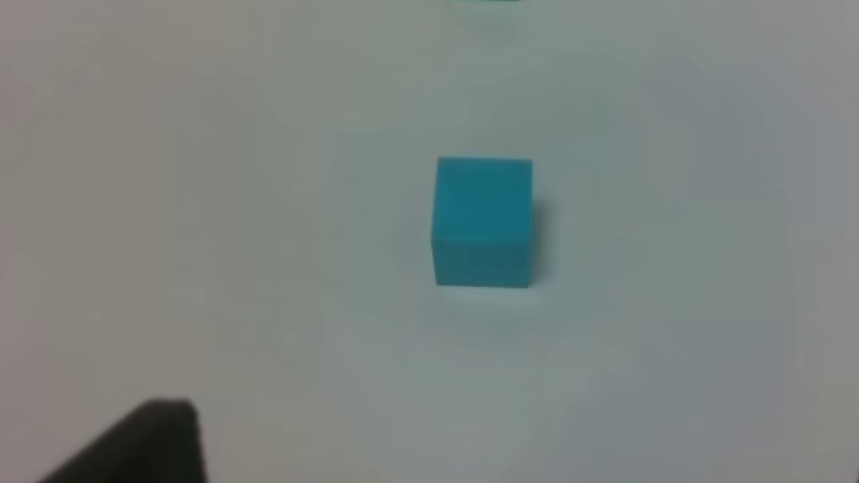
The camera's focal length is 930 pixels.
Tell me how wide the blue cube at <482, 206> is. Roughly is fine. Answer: 4 cm
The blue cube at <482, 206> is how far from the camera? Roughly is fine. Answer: 38 cm
